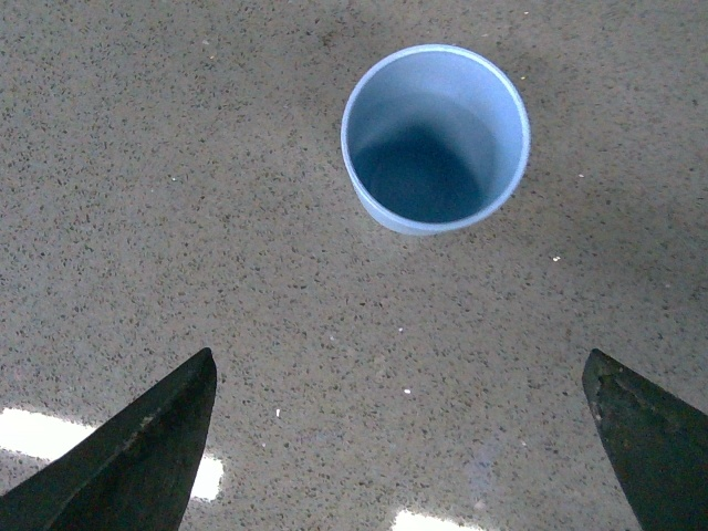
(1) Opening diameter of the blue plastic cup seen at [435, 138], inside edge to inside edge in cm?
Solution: 7.5cm
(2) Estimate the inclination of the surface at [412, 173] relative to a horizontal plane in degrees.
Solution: 1 deg
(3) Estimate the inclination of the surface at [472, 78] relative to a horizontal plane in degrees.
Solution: 88 deg
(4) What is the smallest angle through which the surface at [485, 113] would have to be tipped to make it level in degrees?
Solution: 87 deg
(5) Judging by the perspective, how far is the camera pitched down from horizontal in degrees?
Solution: 84 deg
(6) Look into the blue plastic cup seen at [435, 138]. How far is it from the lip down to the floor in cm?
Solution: 10.1cm
